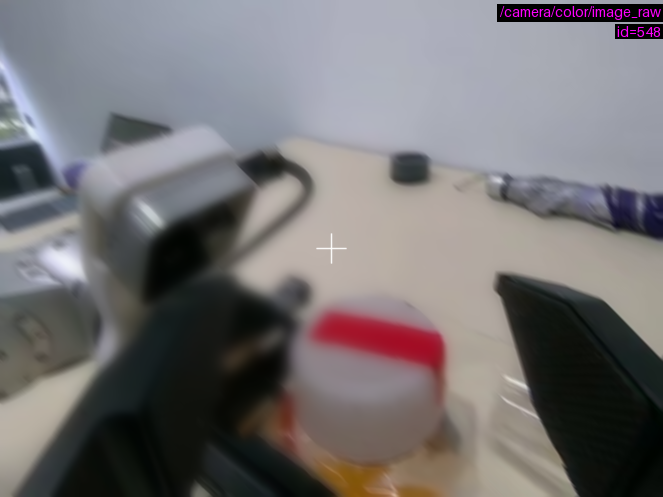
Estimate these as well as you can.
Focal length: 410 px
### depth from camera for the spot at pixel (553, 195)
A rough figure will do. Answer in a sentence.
It's roughly 54 centimeters from the lens.

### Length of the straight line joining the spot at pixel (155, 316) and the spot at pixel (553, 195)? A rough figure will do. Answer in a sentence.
It comes to 57 centimeters.

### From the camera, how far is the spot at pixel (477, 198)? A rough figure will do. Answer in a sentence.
Its depth is about 62 centimeters.

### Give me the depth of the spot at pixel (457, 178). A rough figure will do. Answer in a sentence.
I'd estimate 70 centimeters.

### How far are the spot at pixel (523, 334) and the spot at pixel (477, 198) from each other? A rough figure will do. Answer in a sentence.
It comes to 57 centimeters.

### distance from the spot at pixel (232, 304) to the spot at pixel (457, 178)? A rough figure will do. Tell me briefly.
Somewhere around 66 centimeters.

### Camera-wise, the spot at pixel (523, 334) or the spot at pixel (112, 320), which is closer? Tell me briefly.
The spot at pixel (523, 334), it seems.

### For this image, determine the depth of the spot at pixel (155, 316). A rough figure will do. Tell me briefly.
Estimated at 7 centimeters.

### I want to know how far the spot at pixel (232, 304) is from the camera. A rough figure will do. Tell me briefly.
Close to 10 centimeters.

